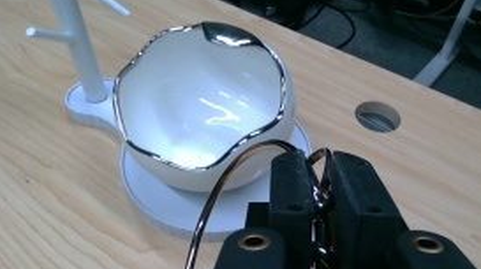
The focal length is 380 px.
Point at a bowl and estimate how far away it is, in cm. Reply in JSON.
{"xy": [203, 87], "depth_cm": 33.4}
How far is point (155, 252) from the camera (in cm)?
29.4
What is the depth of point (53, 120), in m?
0.37
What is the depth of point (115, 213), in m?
0.31
